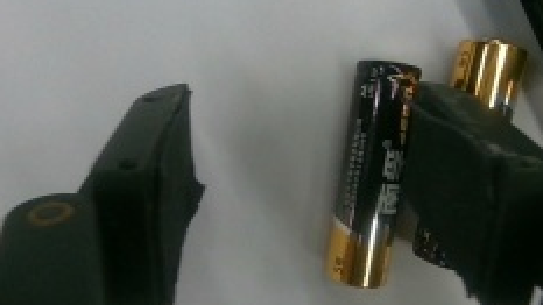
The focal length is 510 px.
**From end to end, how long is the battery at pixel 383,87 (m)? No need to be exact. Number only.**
0.05

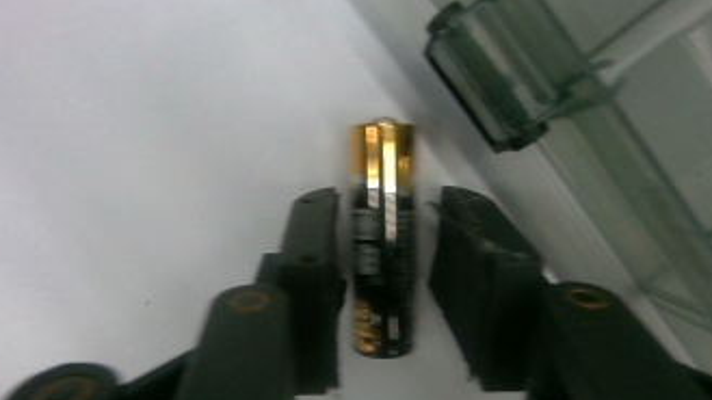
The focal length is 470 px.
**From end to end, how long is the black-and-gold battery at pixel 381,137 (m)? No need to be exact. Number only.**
0.04

